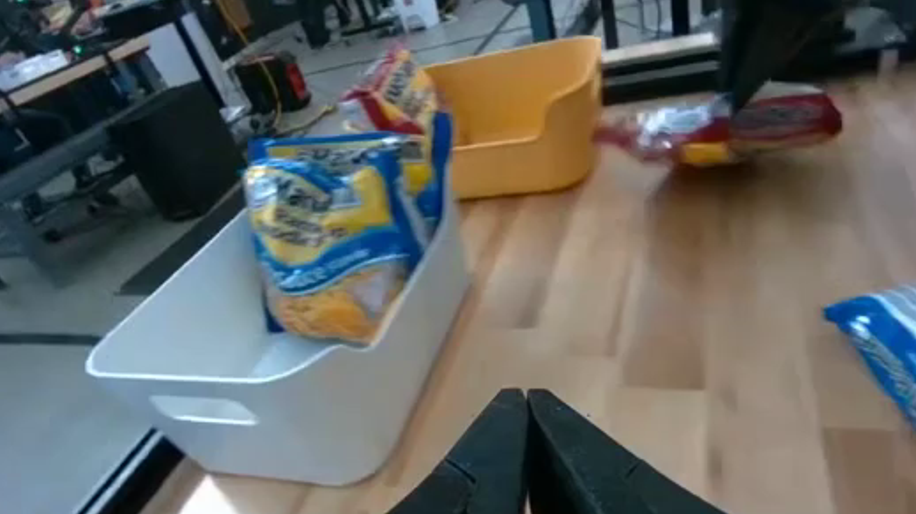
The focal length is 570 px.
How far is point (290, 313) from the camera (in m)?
0.333
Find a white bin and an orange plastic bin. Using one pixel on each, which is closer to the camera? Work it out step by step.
White bin: pixel (283, 407), depth ≈ 23.1 cm
Orange plastic bin: pixel (522, 90), depth ≈ 52.3 cm
Comparison: 23.1 < 52.3
Closer: white bin
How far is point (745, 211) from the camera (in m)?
0.365
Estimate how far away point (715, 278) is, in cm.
32.3
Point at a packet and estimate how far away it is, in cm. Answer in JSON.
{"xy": [338, 242], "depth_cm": 31.3}
